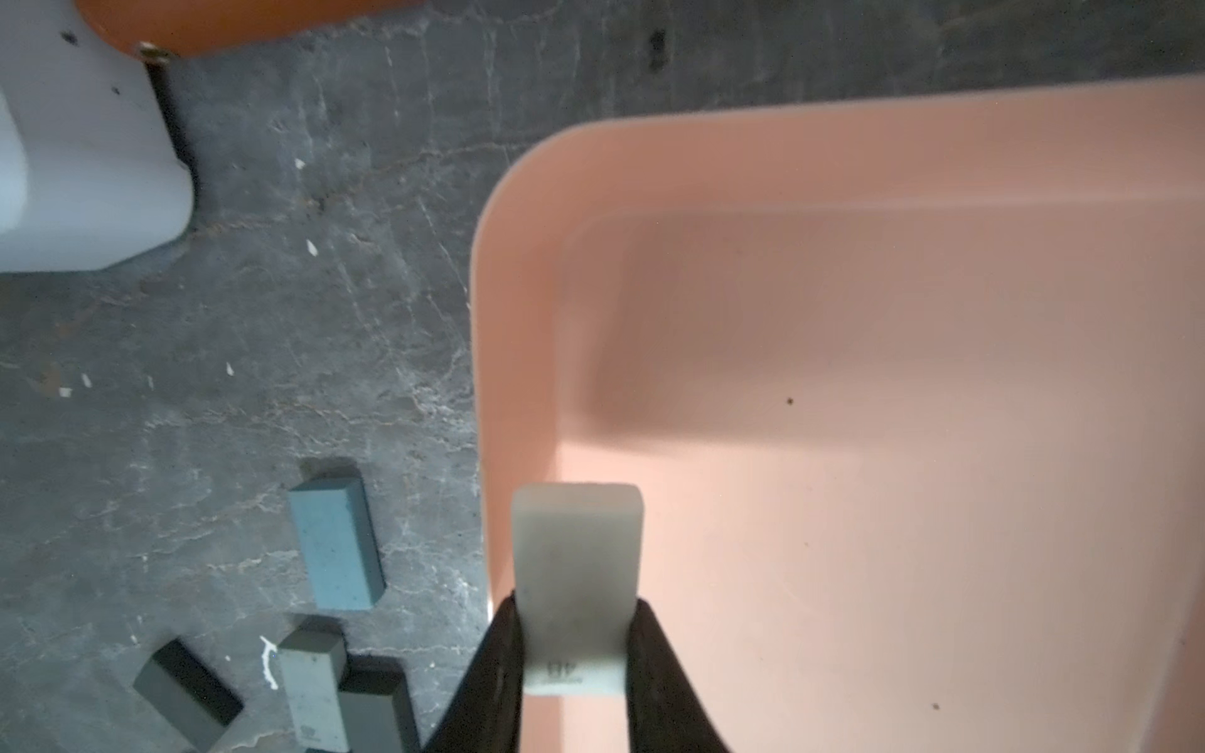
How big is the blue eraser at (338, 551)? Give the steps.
Real size: about 4.7 cm
Edge pixels: (322, 478), (352, 609)
Apparent size = sqrt((352 - 322)^2 + (609 - 478)^2) = 134 px
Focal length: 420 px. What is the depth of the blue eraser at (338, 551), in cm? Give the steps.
Depth = focal length * real size / apparent size = 420 * 4.7 / 134 = 14.7 cm
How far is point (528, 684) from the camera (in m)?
0.086
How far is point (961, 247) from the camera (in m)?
0.107
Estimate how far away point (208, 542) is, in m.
0.176
